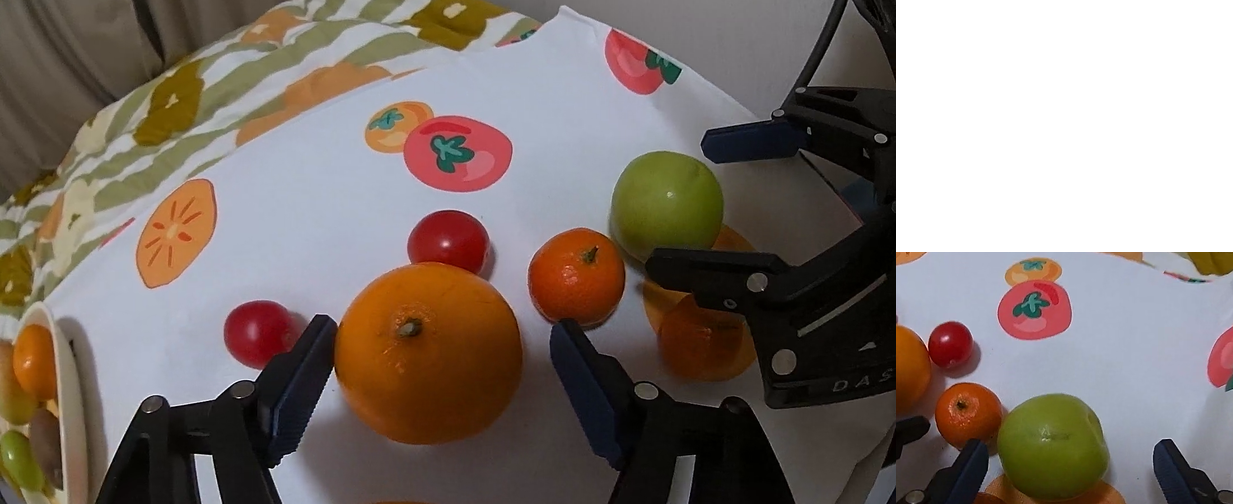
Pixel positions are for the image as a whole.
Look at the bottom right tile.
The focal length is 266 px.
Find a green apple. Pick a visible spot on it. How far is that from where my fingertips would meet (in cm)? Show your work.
Where the fingertips would meet: at (1070, 446), depth ≈ 12.9 cm
Green apple: at (1052, 446), depth ≈ 10.3 cm
Ahead = object depth - fingertip depth = 10.3 - 12.9 = -2.6 cm
Right of the fingertips ≈ -0.7 cm
Down from the fingertips ≈ -0.8 cm
Total distance = √(ahead² + right² + down²) = √((-2.6)² + (-0.7)² + (-0.8)²) = 2.8 cm
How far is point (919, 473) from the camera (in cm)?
13.6
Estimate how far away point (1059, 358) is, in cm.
18.0
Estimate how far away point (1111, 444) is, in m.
0.153
